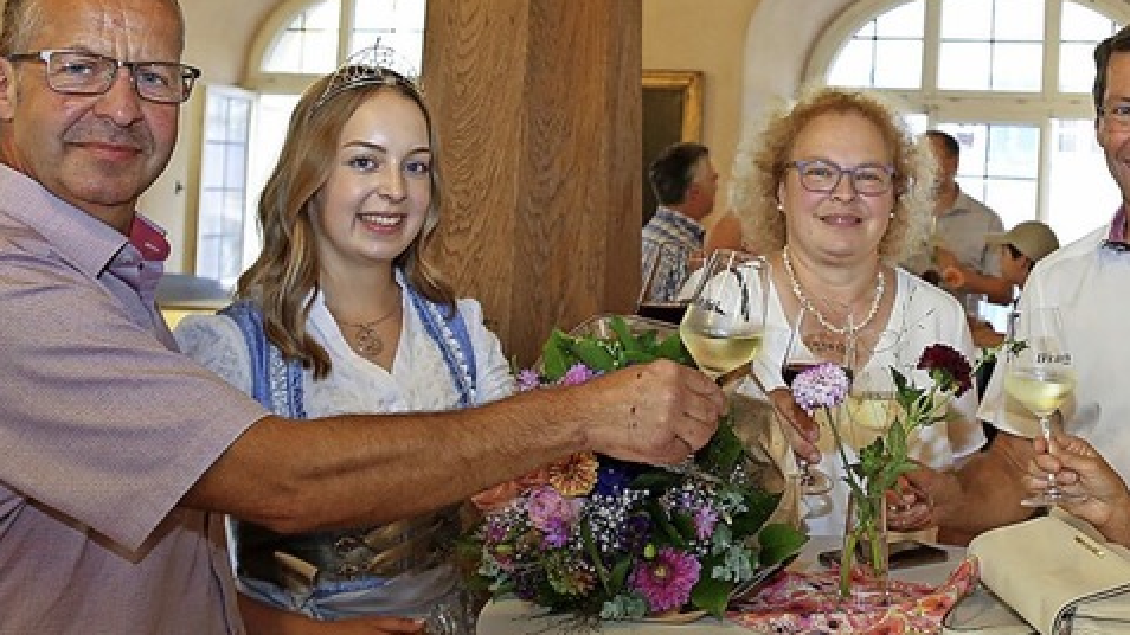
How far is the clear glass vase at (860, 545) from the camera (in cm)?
211.7
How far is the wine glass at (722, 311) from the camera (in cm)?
188.0
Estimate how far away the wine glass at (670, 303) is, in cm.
286.9
